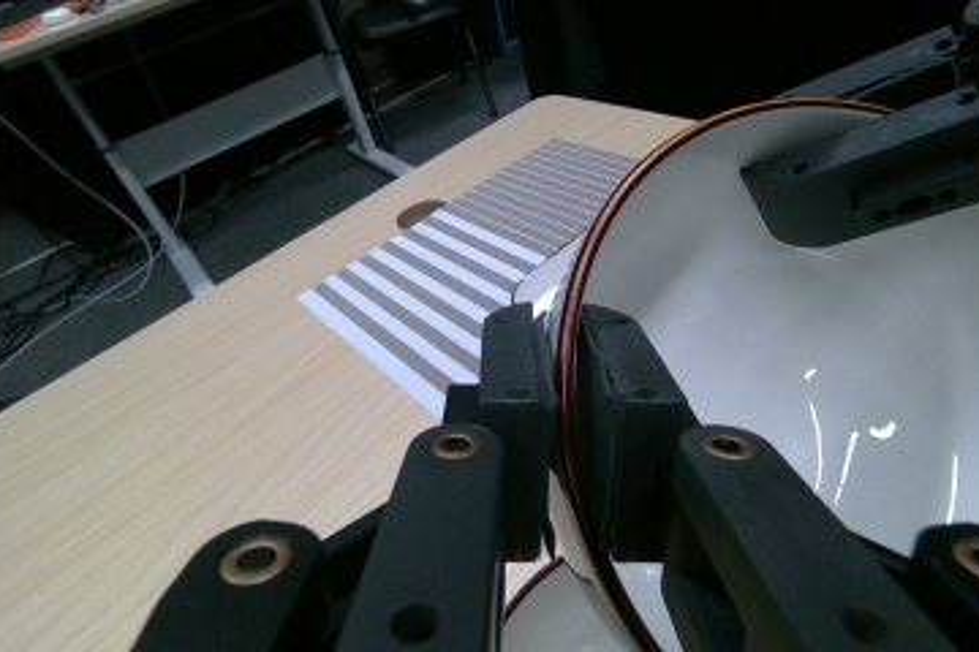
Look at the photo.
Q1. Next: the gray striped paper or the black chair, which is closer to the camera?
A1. Measured from the camera, the closer of the gray striped paper and the black chair is the gray striped paper.

